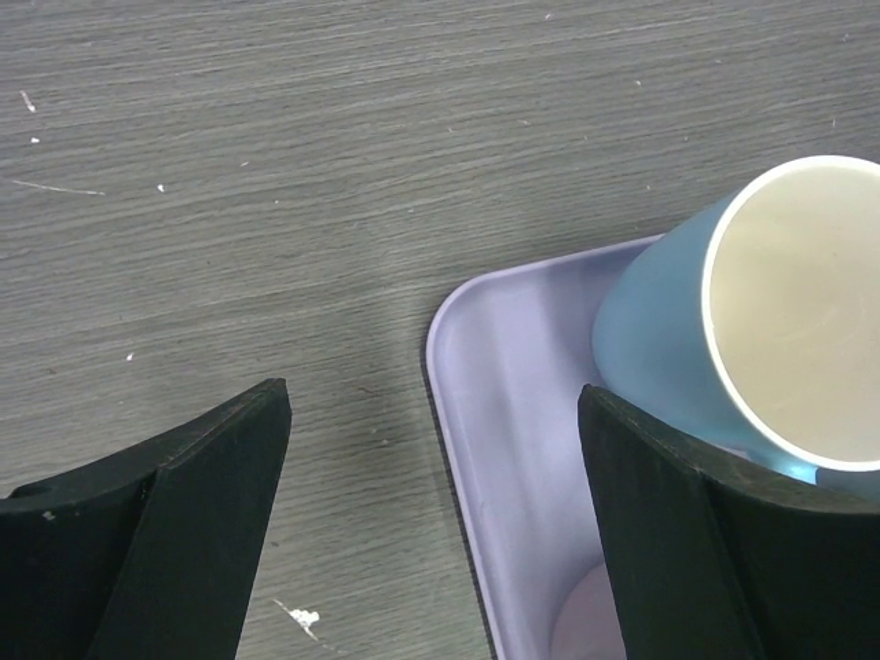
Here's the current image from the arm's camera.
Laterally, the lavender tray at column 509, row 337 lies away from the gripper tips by 1.3 inches right.
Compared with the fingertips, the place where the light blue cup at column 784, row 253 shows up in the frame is higher.
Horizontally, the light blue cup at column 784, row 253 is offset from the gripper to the right.
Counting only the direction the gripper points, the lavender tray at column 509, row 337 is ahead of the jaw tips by 2.6 inches.
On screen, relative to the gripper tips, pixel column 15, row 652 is lower.
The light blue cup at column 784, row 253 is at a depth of 7.3 inches.
